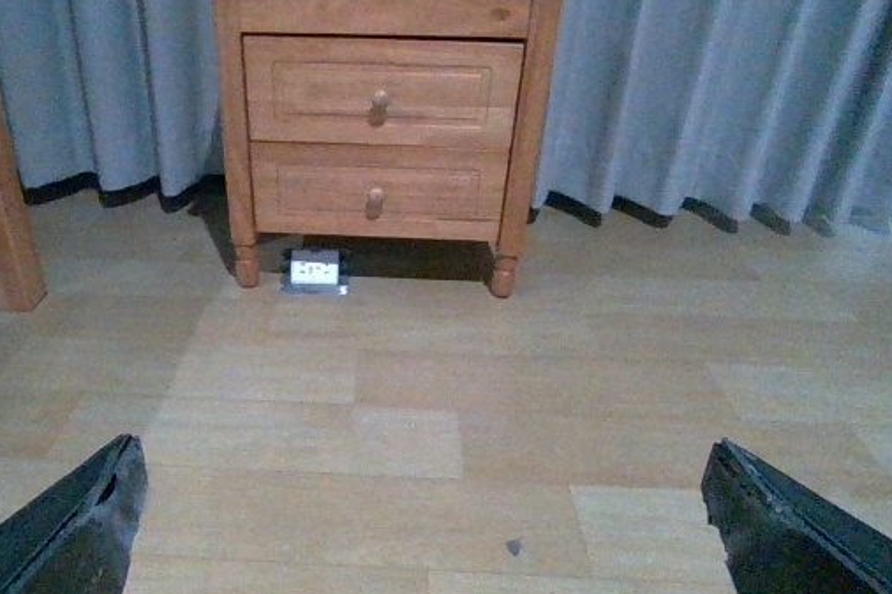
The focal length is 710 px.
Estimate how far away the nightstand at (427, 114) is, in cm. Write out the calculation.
Actual size ~ 44.1 cm
Edge pixels: (221, 107), (543, 119)
Size in pixels = sqrt((543 - 221)**2 + (119 - 107)**2) = 322 px
Depth = focal length * actual size / size in pixels = 710 * 44.1 / 322 = 97.2 cm
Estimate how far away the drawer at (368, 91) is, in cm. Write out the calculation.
Actual size ~ 36.3 cm
Edge pixels: (247, 86), (515, 97)
Size in pixels = sqrt((515 - 247)**2 + (97 - 86)**2) = 268 px
Depth = focal length * actual size / size in pixels = 710 * 36.3 / 268 = 96.2 cm
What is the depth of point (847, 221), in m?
1.408
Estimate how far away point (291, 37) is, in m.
0.926
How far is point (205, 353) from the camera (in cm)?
102.6
